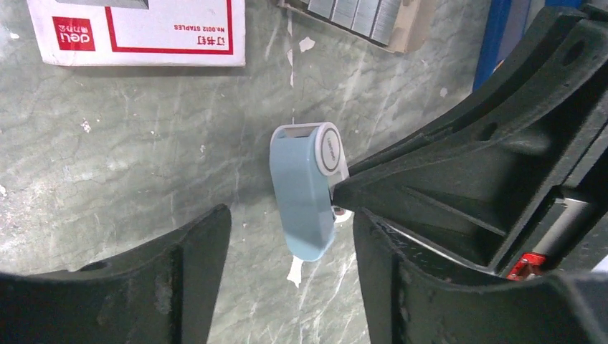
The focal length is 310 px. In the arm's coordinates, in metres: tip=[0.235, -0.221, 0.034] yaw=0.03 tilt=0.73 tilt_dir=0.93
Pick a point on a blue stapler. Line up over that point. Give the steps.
Blue stapler: pixel (309, 168)
Where the gripper would land: (290, 210)
Error right in the image ≈ 0.007 m
Error up in the image ≈ 0.022 m
Image right, in the arm's axes = (cos(yaw), sin(yaw)) = (cos(0.03), sin(0.03)) = (1.000, 0.030)
Image up, in the arm's axes = (-sin(yaw), cos(yaw)) = (-0.030, 1.000)
Move = error right × image right + error up × image up = 0.007 × (1.000, 0.030) + 0.022 × (-0.030, 1.000) = (0.006, 0.022) m
Goal = tip + move = (0.235, -0.221) + (0.006, 0.022) = (0.241, -0.199) m
Distance to move = √(0.006² + 0.022²) = 0.023 m
Lined up before moving (within 0.02 m)? 0.023 ≥ 0.02, so no
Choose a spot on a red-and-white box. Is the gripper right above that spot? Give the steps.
Red-and-white box: pixel (94, 32)
Where the gripper would land: (290, 210)
Error right in the image ≈ -0.068 m
Error up in the image ≈ 0.076 m
Image right, in the arm's axes = (cos(yaw), sin(yaw)) = (cos(0.03), sin(0.03)) = (1.000, 0.030)
Image up, in the arm's axes = (-sin(yaw), cos(yaw)) = (-0.030, 1.000)
Move = error right × image right + error up × image up = -0.068 × (1.000, 0.030) + 0.076 × (-0.030, 1.000) = (-0.070, 0.074) m
Goal = tip + move = (0.235, -0.221) + (-0.070, 0.074) = (0.165, -0.147) m
Distance to move = √((-0.070)² + 0.074²) = 0.102 m
Lined up (within 0.02 m)? 0.102 ≥ 0.02, so no
